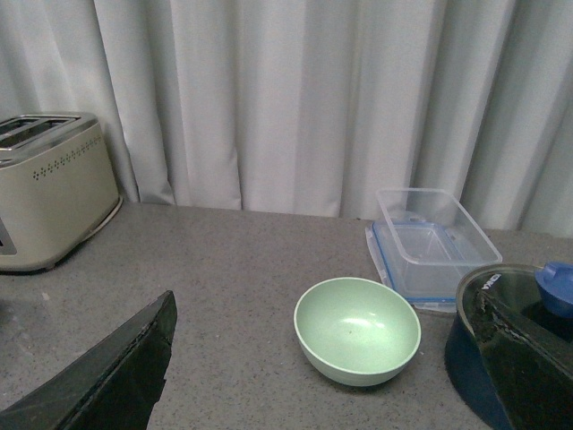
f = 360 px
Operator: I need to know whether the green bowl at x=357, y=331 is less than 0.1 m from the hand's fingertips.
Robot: No.
